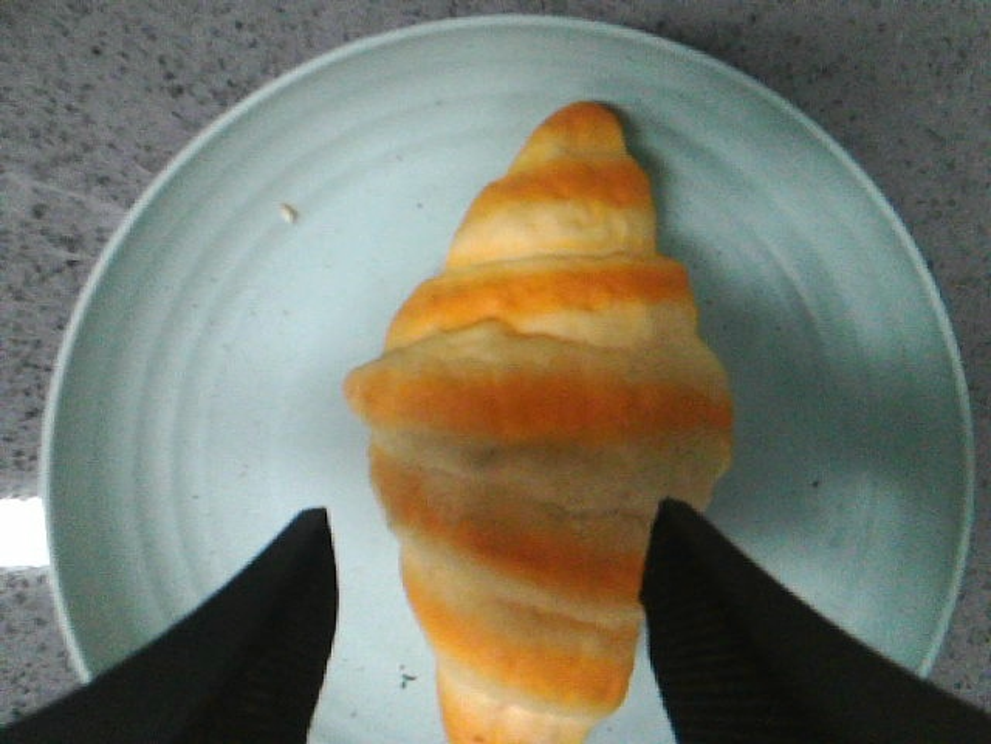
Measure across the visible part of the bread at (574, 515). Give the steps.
True size ≈ 11.0 cm
Opposite edges: (478, 194), (627, 690)
Size in the image = √((627 − 478)² + (690 − 194)²) = 518 px
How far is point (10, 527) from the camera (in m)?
0.190
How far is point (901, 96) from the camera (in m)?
0.193
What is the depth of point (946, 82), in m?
0.193
